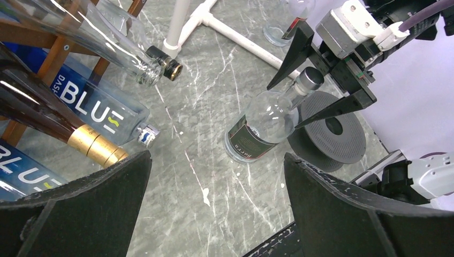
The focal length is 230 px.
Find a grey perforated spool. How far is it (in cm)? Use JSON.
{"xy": [341, 147], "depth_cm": 53.2}
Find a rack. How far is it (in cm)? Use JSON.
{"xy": [17, 33], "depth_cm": 23.1}
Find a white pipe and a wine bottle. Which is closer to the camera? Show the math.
White pipe: at (210, 21), depth ≈ 62.4 cm
Wine bottle: at (267, 121), depth ≈ 37.9 cm
Depths: 37.9 < 62.4
Answer: wine bottle
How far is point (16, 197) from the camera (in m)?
0.243
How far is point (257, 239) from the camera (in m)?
0.427
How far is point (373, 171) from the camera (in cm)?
64.2
